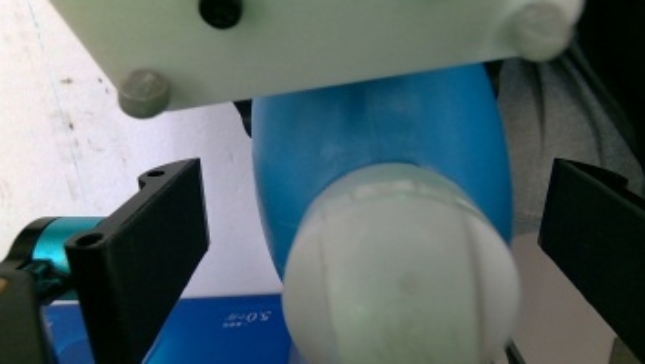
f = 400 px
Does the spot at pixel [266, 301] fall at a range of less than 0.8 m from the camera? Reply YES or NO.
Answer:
YES
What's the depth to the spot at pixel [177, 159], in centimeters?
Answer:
It's about 29.5 cm away.
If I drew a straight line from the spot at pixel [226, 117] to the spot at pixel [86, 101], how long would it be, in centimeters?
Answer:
roughly 10.0 cm
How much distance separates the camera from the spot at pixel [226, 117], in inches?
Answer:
I'd say 11.1 in.
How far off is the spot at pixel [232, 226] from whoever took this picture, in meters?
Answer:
The depth is 0.311 m.
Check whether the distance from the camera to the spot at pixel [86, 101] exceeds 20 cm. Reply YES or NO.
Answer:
YES
